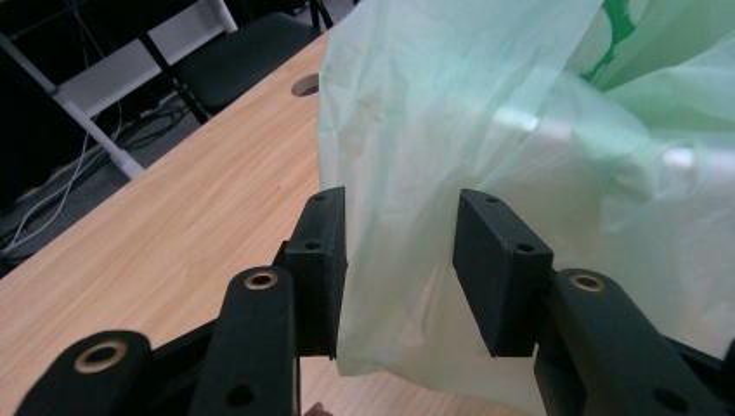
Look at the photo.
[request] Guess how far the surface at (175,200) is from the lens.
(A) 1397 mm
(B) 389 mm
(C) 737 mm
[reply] B
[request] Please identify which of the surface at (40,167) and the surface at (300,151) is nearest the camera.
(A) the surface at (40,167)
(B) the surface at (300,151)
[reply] B
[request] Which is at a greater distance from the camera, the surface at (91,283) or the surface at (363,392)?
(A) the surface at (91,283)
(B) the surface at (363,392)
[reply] A
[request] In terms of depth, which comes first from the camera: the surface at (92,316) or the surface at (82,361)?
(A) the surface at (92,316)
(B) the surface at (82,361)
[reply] B
